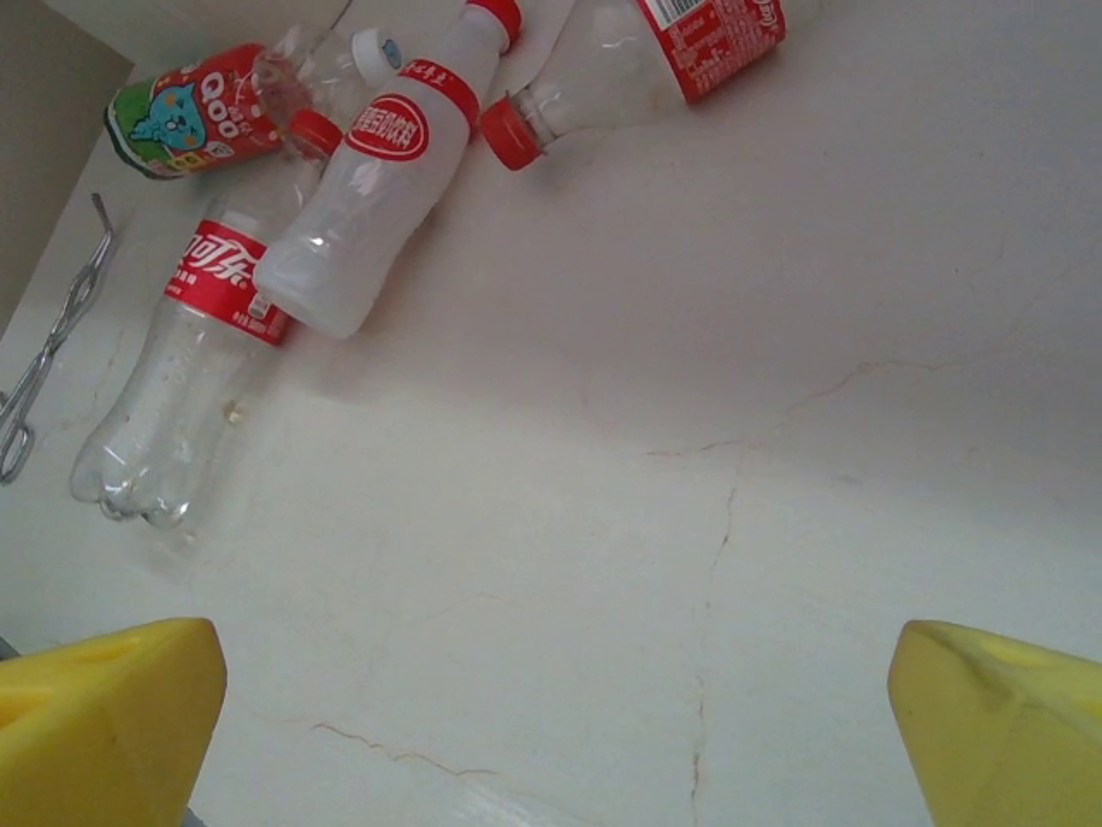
To drag the colourful label at (212, 283) toward the centre of the photo, which way should it be pulled, right or left? Answer: Right
With a gradient filter shading the upper part of the frame, which of the red oval logo at (388, 130) or the colourful label at (212, 283) receives heavier shading? Answer: The red oval logo
A bar sliding in from the right side of the image would reach which one last, the shorter bottle at (629, 61) or the red oval logo at (388, 130)? Answer: The red oval logo
In standard pixel coordinates, does the colourful label at (212, 283) have a larger x-coordinate than the red oval logo at (388, 130)? Answer: No
Picture a shutter sliding up over the image from the bottom. Which gets covered first: the shorter bottle at (629, 61) or the colourful label at (212, 283)? Answer: The colourful label
